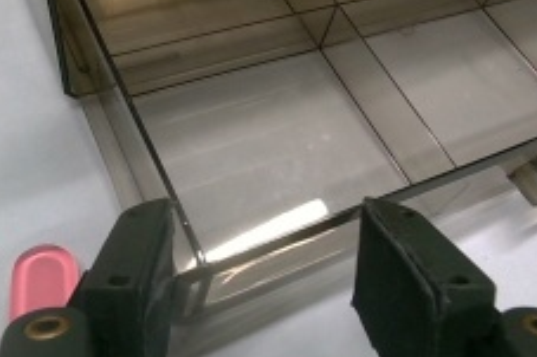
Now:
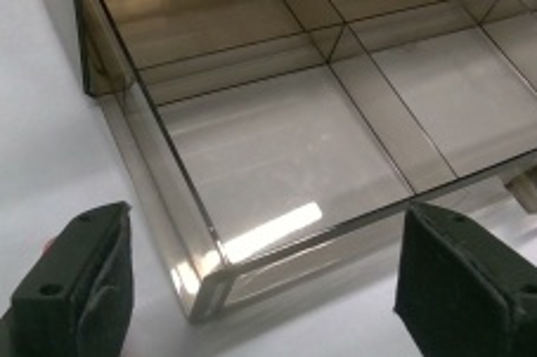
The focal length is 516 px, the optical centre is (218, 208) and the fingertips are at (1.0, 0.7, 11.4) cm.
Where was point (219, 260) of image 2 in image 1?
[194, 259]
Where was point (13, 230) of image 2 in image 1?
out of view
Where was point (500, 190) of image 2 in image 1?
[502, 181]
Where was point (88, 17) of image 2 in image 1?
[69, 12]
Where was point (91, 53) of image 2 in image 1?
[72, 50]
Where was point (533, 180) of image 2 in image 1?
out of view
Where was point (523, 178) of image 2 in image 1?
[528, 168]
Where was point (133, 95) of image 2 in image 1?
[114, 92]
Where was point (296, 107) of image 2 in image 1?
[286, 96]
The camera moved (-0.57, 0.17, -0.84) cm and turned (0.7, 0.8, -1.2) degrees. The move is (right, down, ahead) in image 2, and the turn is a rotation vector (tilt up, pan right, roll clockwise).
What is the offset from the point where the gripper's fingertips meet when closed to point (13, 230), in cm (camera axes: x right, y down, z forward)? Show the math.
Same point in image 1: out of view, so can't triangulate
Depth ≈ 13.4 cm
Right of the camera = (x − centre x) × depth / focal length = (13 − 218) × 13.4 / 516 = -5.3 cm
Down from the camera = (y − centre y) × depth / focal length = (230 − 208) × 13.4 / 516 = 0.6 cm
Offset = (right, down, depth) − fingertips = (-5.3, 0.6, 13.4) − (1.0, 0.7, 11.4) = (-6.3, -0.1, 2.0) cm
Would the fingertips close on that exact spot? no
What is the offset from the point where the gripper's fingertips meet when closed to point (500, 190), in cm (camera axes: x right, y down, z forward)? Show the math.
Same point in image 1: (502, 181)
Lens distortion: small
Without the rotation = (502, 181) rotated by (-0.7, -0.8, 1.2) degrees = (493, 193)
Disparity in x = 493 − 500 = -7 px, too small to triangulate
Depth ≈ 14.8 cm
Right of the camera = (x − centre x) × depth / focal length = (500 − 218) × 14.8 / 516 = 8.1 cm
Down from the camera = (y − centre y) × depth / focal length = (190 − 208) × 14.8 / 516 = -0.5 cm
Offset = (right, down, depth) − fingertips = (8.1, -0.5, 14.8) − (1.0, 0.7, 11.4) = (7.1, -1.2, 3.4) cm
Would the fingertips close on that exact spot? no
